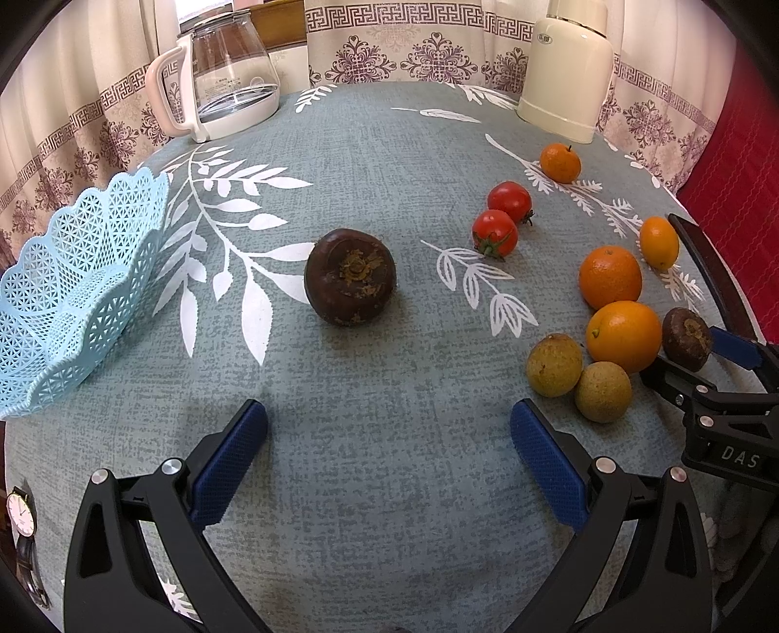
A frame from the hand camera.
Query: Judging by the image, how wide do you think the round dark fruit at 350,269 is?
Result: About 0.039 m
